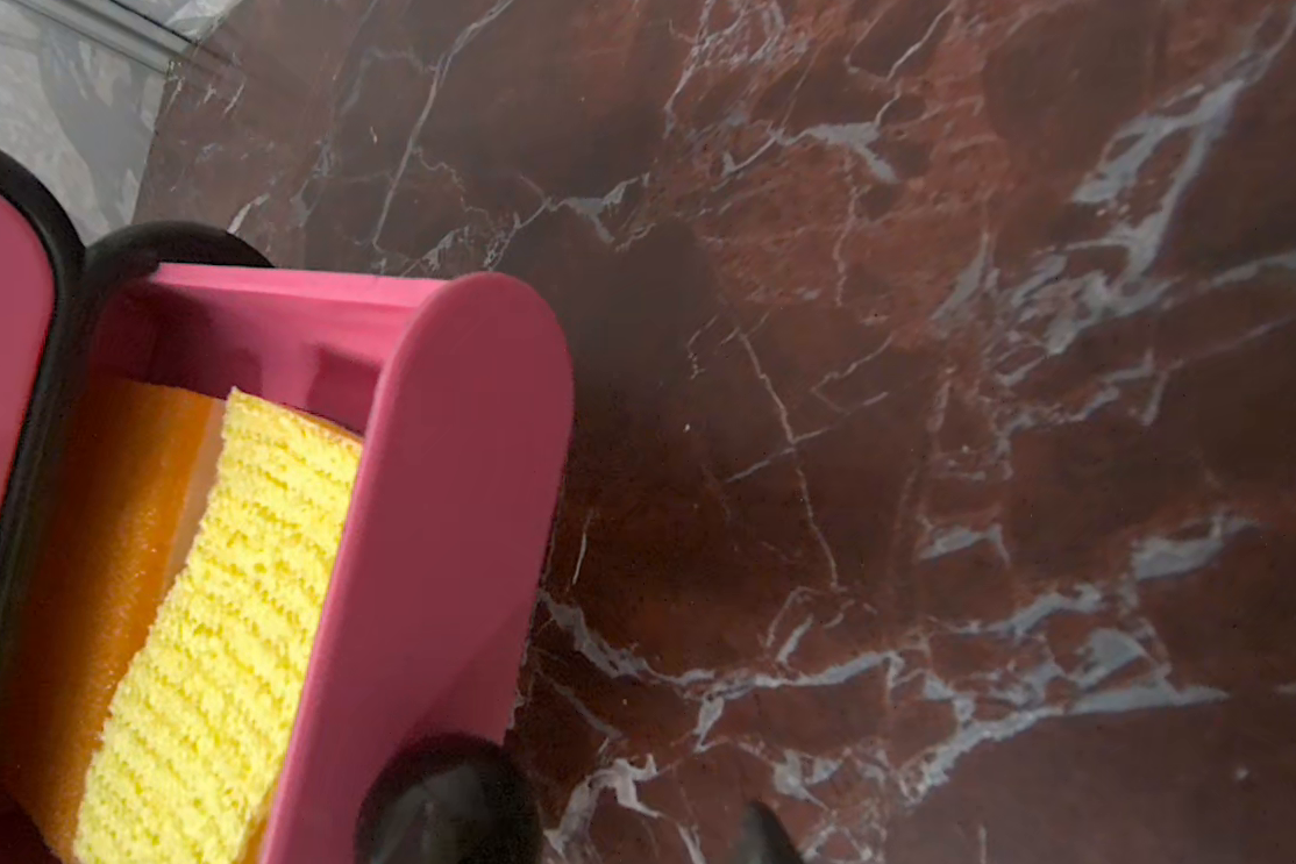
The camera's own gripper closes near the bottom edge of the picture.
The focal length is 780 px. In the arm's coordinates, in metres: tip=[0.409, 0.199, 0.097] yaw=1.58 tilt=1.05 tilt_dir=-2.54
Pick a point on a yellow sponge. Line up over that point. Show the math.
Yellow sponge: at (185, 768)
Spot straight below the gripper: (899, 782)
Offset right in the picture ≈ -0.116 m
Offset up in the picture ≈ 0.000 m
Picture right, in the arm's axes = (cos(yaw), sin(yaw)) = (cos(1.58), sin(1.58)) = (-0.009, 1.000)
Picture up, in the arm's axes = (-sin(yaw), cos(yaw)) = (-1.000, -0.009)
Move = offset right * picture right + offset up * picture up = -0.116 * (-0.009, 1.000) + 0.000 * (-1.000, -0.009) = (0.001, -0.116) m
Goal = tip + move = (0.409, 0.199) + (0.001, -0.116) = (0.410, 0.083) m
Length of the move = sqrt(0.001^2 + (-0.116)^2) = 0.116 m
Lined up already (within 0.02 m)? 0.116 >= 0.02, so no
